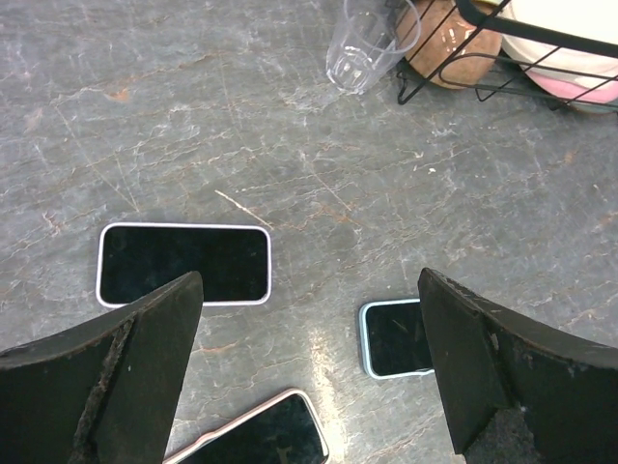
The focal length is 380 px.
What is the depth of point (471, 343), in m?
0.102
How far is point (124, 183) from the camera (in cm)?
35.7
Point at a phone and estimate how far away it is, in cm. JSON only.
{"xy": [142, 255], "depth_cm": 33.6}
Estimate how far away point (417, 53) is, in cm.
43.4
